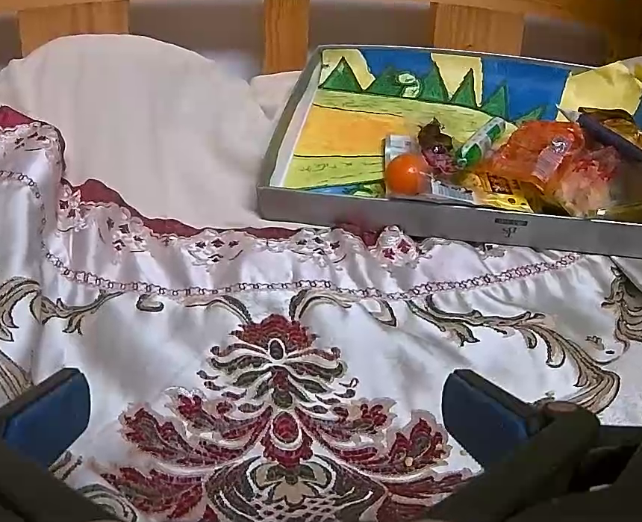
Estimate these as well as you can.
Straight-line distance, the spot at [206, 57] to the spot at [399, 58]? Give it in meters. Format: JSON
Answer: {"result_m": 0.207}
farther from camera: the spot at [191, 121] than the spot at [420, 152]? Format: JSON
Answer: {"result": true}
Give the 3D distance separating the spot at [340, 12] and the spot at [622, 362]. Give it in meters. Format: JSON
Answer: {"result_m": 0.459}
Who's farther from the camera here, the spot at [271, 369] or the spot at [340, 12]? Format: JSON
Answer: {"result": "spot at [340, 12]"}
